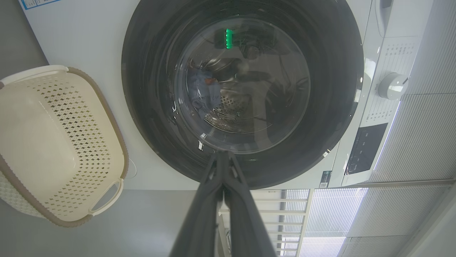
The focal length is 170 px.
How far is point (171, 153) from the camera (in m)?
0.403
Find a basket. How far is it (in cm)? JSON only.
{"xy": [64, 156], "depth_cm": 42.1}
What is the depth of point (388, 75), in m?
0.329
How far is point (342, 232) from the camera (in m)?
1.661
